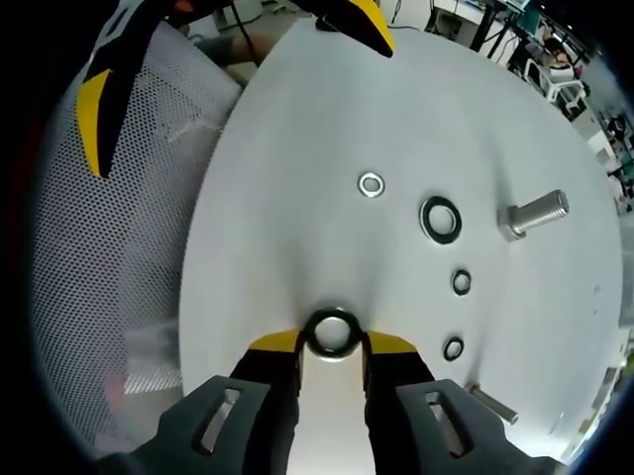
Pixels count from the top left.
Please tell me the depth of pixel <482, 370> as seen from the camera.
10.9 centimeters
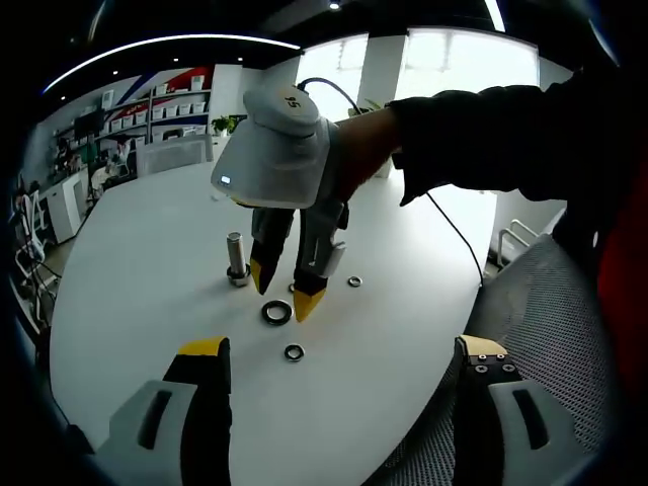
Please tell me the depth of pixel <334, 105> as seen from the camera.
297.9 centimeters
